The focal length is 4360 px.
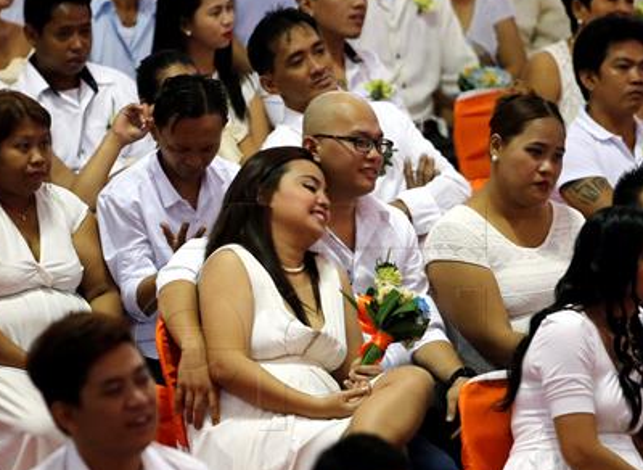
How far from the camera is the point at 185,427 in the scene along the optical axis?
1049 cm

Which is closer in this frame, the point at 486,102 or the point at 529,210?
the point at 529,210

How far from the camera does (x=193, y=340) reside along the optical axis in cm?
1048

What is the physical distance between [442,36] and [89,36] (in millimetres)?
2513

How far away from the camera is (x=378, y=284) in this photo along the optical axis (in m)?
11.1

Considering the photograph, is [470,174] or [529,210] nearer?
[529,210]

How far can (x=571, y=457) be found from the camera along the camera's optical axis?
9.92 m

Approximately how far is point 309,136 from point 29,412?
1414 millimetres

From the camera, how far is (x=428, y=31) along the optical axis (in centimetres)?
1592

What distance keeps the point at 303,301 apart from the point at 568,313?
0.91 m

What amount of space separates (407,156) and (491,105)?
3.35 feet

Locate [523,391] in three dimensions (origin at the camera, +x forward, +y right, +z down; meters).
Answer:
(10.12, 0.47, 0.36)

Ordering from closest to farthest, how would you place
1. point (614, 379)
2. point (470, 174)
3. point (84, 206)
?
point (614, 379) < point (84, 206) < point (470, 174)

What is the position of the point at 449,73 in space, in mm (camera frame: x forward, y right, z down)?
(16047, 470, -594)

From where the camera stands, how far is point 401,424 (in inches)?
406

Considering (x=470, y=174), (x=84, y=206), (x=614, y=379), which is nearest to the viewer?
(x=614, y=379)

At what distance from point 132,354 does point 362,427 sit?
1.76 m

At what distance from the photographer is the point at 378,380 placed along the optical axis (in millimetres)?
10511

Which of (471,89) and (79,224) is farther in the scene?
(471,89)

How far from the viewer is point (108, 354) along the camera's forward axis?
8.44 m

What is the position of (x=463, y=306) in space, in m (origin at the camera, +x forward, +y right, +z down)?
(11.63, 0.38, 0.19)

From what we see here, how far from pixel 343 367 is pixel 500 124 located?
129 cm

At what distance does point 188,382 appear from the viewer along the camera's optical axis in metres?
10.4
